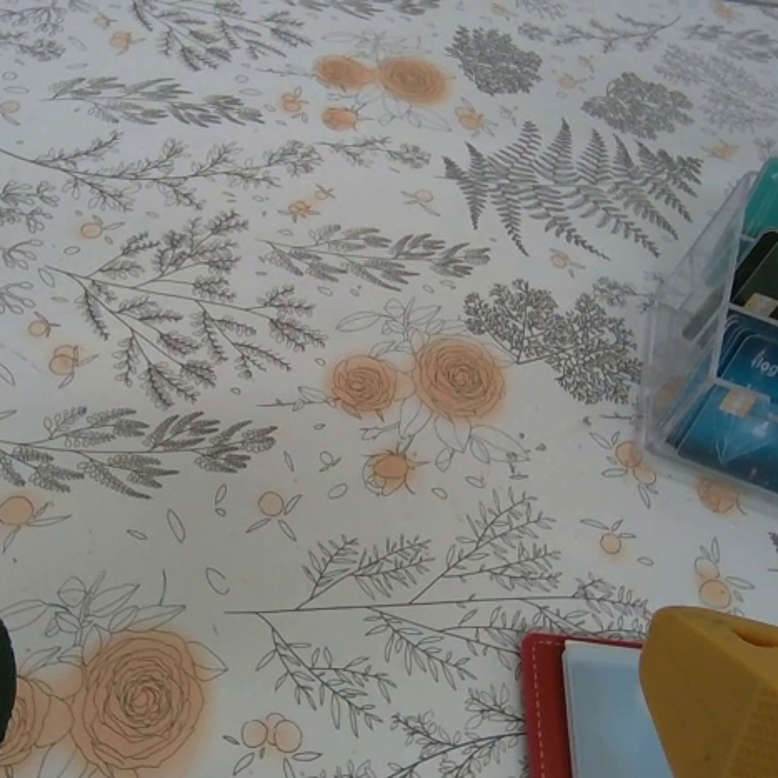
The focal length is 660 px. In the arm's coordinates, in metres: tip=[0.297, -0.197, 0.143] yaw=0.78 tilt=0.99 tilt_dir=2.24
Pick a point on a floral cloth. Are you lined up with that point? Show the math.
Floral cloth: at (215, 324)
Going straight down, the gripper lands at: (259, 722)
Error right in the image ≈ -0.025 m
Error up in the image ≈ 0.151 m
Image right, in the arm's axes = (cos(yaw), sin(yaw)) = (cos(0.78), sin(0.78)) = (0.711, 0.703)
Image up, in the arm's axes = (-sin(yaw), cos(yaw)) = (-0.703, 0.711)
Move = error right · image right + error up · image up = -0.025 · (0.711, 0.703) + 0.151 · (-0.703, 0.711) = (-0.124, 0.090) m
Target = tip + move = (0.297, -0.197) + (-0.124, 0.090) = (0.173, -0.107) m
Distance to move = √((-0.124)² + 0.090²) = 0.153 m
Lined up (within 0.02 m)? 0.153 ≥ 0.02, so no
